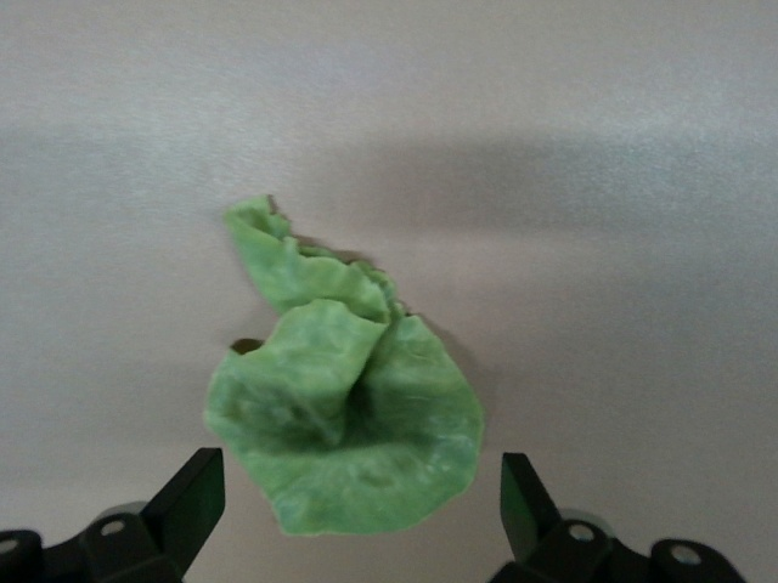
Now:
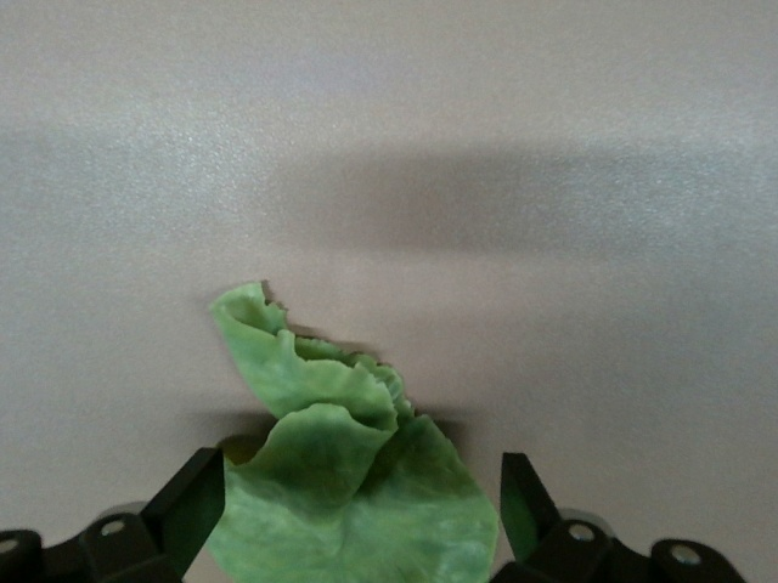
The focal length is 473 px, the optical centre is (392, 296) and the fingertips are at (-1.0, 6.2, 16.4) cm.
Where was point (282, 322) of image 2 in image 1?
[286, 231]
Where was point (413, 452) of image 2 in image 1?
[405, 347]
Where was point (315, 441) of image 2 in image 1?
[317, 332]
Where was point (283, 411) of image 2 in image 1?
[288, 308]
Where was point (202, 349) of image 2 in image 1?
[215, 258]
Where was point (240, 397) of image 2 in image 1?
[250, 308]
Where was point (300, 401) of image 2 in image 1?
[303, 300]
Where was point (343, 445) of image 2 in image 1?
[341, 336]
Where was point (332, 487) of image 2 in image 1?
[333, 376]
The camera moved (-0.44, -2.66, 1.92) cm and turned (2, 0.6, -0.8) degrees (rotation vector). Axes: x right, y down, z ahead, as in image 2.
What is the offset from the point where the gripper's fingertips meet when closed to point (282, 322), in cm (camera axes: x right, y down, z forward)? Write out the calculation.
Same point in image 1: (286, 231)
Lens distortion: small
With the camera's turn undone = (286, 231) rotated by (-2, -0.6, 0.8) degrees = (282, 246)
Shift in y = 246 − 322 = -76 px
Pixels from centre = 246 − 296 = -50 px
Depth = (focal length × move down − pixels from centre × move ahead) / shift = (473 × (-2.66) − (-50) × 1.92) / (-76) = (-1258.18 − (-96)) / (-76) = -1162.18 / (-76) = 15.3 cm
Right of the camera = (x − centre x) × depth / focal length = (282 − 392) × 15.3 / 473 = -3.6 cm
Down from the camera = (y − centre y) × depth / focal length = (322 − 296) × 15.3 / 473 = 0.8 cm
Offset = (right, down, depth) − fingertips = (-3.6, 0.8, 15.3) − (-1.0, 6.2, 16.4) = (-2.6, -5.4, -1.1) cm
Is that point where the fingertips would close? no
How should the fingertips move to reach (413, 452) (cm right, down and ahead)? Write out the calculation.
Same point in image 1: (405, 347)
Lens distortion: small
With the camera's turn undone = (405, 347) rotated by (-2, -0.6, 0.8) degrees = (399, 364)
Shift in y = 364 − 452 = -88 px
Pixels from centre = 364 − 296 = 68 px
Depth = (focal length × move down − pixels from centre × move ahead) / shift = (473 × (-2.66) − 68 × 1.92) / (-88) = (-1258.18 − 130.56) / (-88) = -1388.74 / (-88) = 15.8 cm
Right of the camera = (x − centre x) × depth / focal length = (413 − 392) × 15.8 / 473 = 0.7 cm
Down from the camera = (y − centre y) × depth / focal length = (452 − 296) × 15.8 / 473 = 5.2 cm
Offset = (right, down, depth) − fingertips = (0.7, 5.2, 15.8) − (-1.0, 6.2, 16.4) = (1.7, -1.0, -0.6) cm
Is that point where the fingertips would close? maybe
